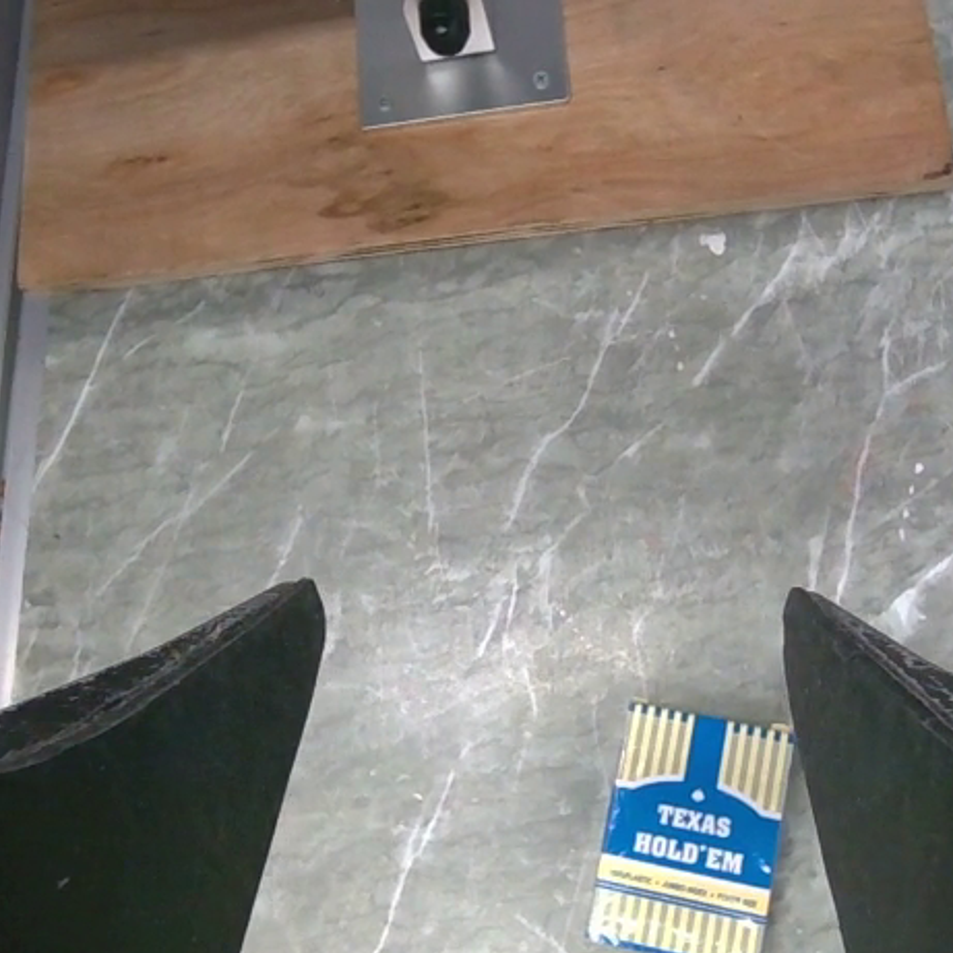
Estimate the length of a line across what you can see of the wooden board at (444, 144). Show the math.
Actual span: about 44.2 cm
Edges: (27, 144), (951, 144)
Span in pixels = 951 - 27 = 924 px
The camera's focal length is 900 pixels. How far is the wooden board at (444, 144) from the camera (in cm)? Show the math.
Distance from the camera = focal length * actual span / span in pixels = 900 * 44.2 / 924 = 43.1 cm
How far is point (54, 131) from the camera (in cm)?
43.8
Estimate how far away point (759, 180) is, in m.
0.402
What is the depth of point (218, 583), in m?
0.397
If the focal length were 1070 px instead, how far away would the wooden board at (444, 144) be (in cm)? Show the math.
Distance from the camera = focal length * actual span / span in pixels = 1070 * 44.2 / 924 = 51.2 cm
